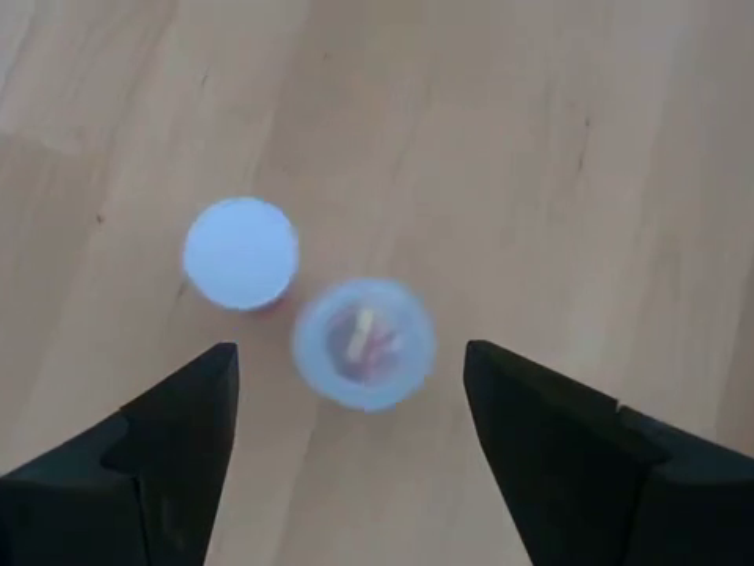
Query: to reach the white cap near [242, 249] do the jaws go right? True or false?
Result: False
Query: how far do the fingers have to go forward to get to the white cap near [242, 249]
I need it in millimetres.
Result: I'd say 18 millimetres.
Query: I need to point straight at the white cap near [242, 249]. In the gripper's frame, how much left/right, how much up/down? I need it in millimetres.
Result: You'd move 27 millimetres to the left and 21 millimetres up.
